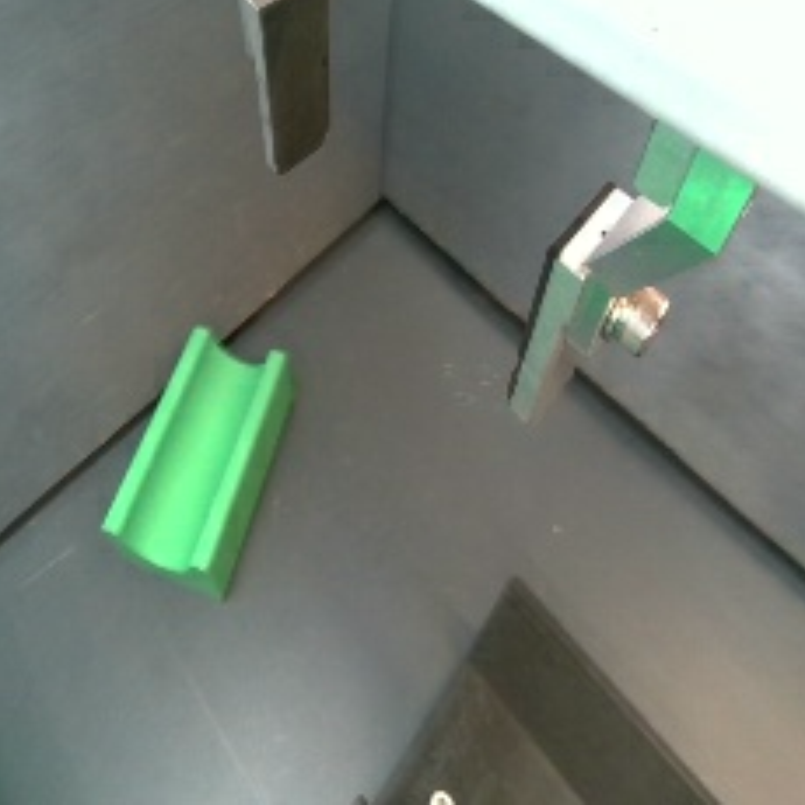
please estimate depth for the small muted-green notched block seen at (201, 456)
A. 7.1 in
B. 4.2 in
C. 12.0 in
C.
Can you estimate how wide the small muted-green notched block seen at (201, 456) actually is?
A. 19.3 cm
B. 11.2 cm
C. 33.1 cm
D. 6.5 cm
D.
